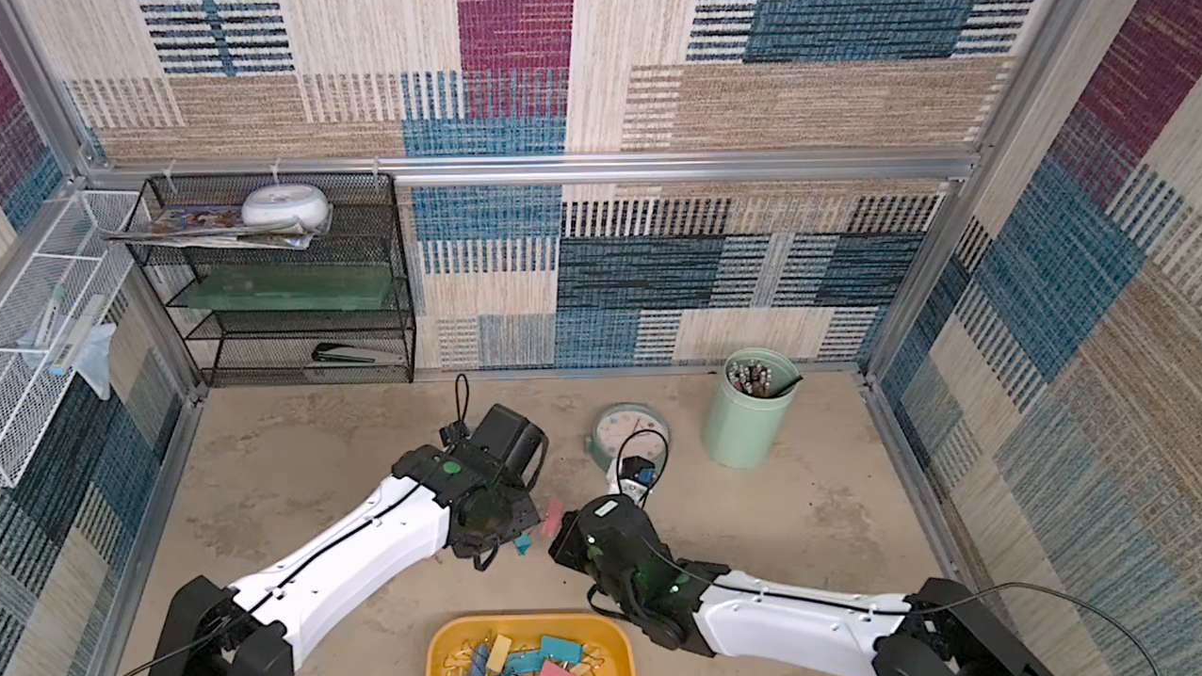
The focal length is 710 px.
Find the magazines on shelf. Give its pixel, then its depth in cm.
(181, 226), 92.8 cm
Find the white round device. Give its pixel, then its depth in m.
(284, 203), 0.909 m
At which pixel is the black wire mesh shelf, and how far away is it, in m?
(278, 276), 1.091 m
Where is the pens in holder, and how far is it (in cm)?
(755, 379), 97.7 cm
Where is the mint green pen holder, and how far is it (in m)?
(743, 430), 1.053 m
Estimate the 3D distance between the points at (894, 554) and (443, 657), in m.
0.652
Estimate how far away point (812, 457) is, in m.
1.122
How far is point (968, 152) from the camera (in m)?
0.959
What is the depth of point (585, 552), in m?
0.791
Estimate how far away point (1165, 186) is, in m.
0.707
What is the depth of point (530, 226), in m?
1.058
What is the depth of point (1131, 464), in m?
0.761
